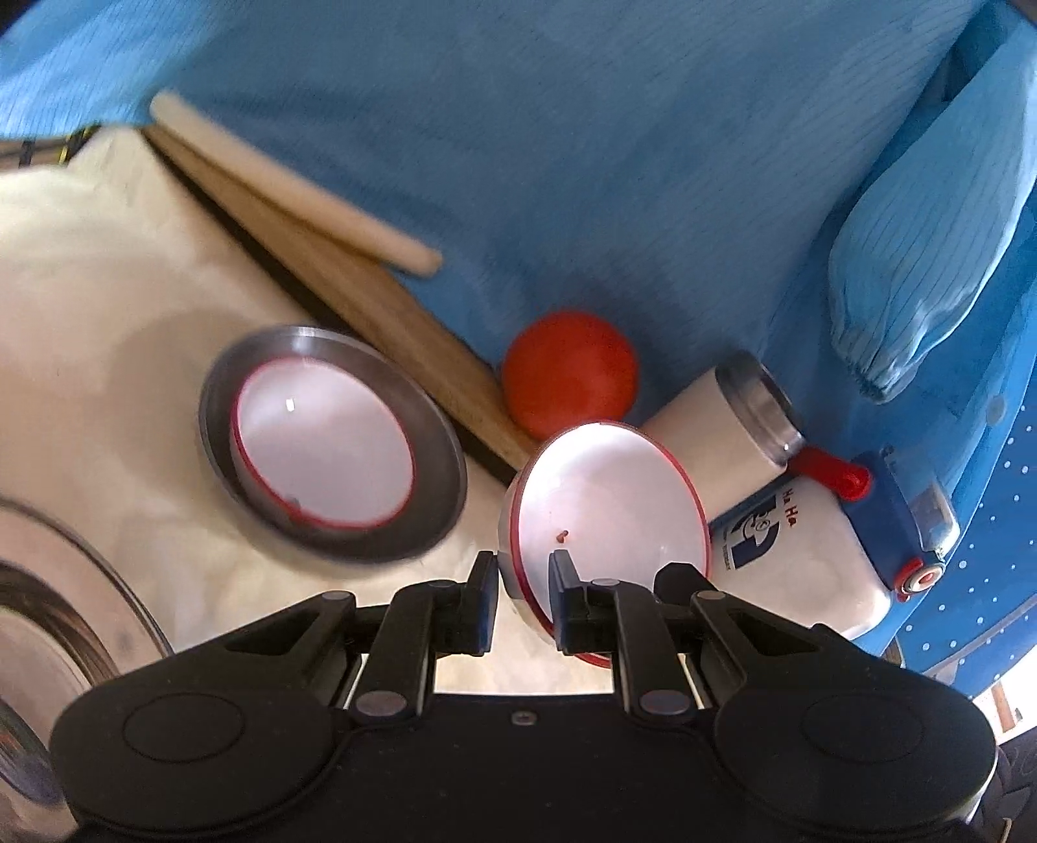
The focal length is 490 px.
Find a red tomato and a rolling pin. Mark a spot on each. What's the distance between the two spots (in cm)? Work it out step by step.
Red tomato: at (570, 383), depth ≈ 23.2 cm
Rolling pin: at (293, 189), depth ≈ 22.1 cm
Gap in the image plane ≈ 18.9 cm
Depth gap = 23.2 − 22.1 = 1.1 cm
Total distance = √(gap in the image plane² + depth gap²) = √(18.9² + 1.1²) = 18.9 cm
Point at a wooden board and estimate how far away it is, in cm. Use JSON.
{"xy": [362, 291], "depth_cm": 24.5}
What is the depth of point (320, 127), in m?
0.227
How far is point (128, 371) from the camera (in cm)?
20.4
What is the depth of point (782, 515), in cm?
25.1
